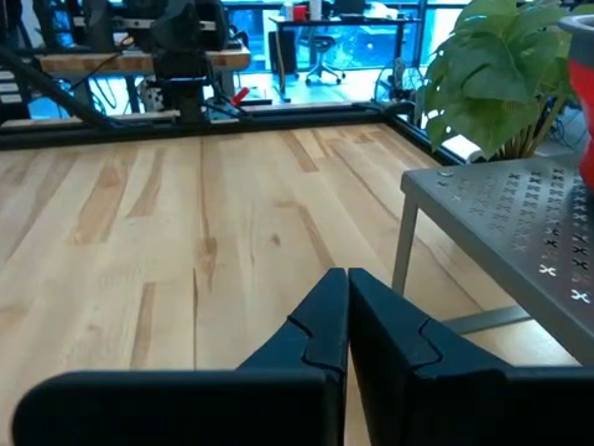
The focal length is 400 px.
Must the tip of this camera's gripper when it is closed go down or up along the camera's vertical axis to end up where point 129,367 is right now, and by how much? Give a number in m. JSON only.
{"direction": "down", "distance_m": 0.083}

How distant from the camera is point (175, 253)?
1.338 ft

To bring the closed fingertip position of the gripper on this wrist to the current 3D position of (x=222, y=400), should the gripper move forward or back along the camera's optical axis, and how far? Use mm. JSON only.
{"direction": "back", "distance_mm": 73}

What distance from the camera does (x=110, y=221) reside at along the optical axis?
0.464 meters

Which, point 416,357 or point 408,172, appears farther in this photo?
point 408,172

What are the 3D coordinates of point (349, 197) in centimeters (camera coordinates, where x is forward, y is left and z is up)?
(50.9, -6.7, 3.2)

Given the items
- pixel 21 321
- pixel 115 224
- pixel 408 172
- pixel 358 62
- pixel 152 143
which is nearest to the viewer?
pixel 408 172

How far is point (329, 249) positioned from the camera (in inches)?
16.11

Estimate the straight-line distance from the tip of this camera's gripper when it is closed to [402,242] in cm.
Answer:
15.2

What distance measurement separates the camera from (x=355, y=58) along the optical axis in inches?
167.64

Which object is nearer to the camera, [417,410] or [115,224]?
[417,410]

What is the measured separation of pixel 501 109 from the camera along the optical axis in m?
0.276

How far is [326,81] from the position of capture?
4384 millimetres

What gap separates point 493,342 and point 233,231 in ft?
0.900

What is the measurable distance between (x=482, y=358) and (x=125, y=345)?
11.78 inches

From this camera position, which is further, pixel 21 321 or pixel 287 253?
pixel 287 253

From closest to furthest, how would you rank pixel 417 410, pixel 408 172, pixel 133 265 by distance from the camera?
pixel 417 410 < pixel 408 172 < pixel 133 265

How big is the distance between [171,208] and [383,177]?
281 mm

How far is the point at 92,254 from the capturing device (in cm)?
40.8

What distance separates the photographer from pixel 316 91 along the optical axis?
162.33 inches

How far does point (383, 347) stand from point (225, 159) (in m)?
0.580

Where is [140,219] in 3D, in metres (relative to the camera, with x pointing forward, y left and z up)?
(0.466, 0.177, 0.004)

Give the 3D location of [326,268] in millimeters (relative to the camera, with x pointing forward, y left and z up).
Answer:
(382, -28, -43)

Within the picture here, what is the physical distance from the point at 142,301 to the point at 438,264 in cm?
26.9

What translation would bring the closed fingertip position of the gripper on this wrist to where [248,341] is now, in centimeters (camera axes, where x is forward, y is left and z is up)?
(19.7, 5.2, -7.1)

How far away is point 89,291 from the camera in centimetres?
35.9

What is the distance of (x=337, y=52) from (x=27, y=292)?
433.0 cm
